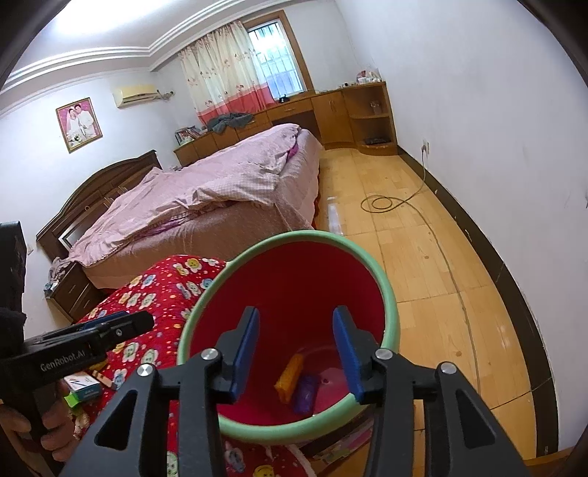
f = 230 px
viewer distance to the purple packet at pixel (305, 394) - 321 mm
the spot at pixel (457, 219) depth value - 1000 mm
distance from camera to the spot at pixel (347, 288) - 286 mm
